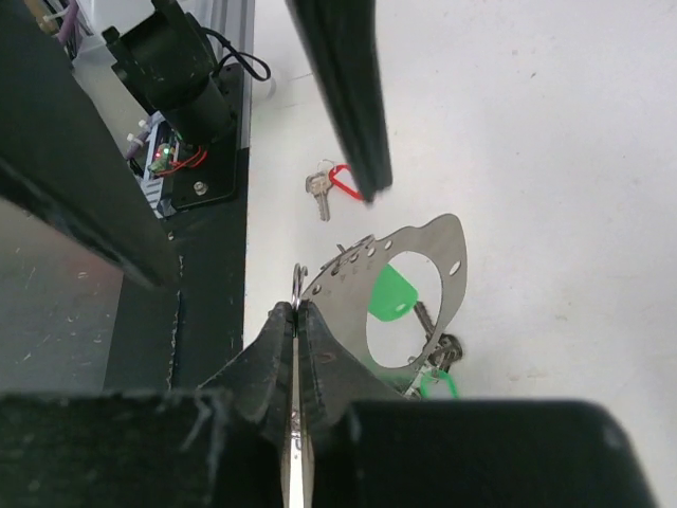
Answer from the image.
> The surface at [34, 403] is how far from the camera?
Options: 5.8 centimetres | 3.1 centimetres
3.1 centimetres
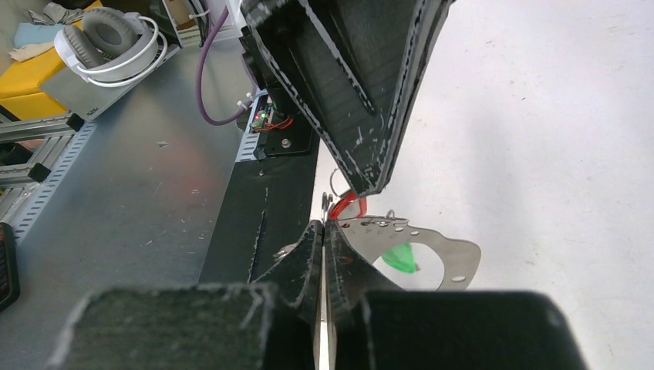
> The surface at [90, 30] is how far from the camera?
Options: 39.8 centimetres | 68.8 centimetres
68.8 centimetres
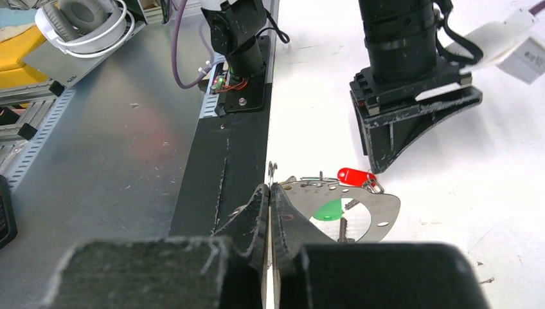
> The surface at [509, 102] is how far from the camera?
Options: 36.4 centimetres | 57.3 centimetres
36.4 centimetres
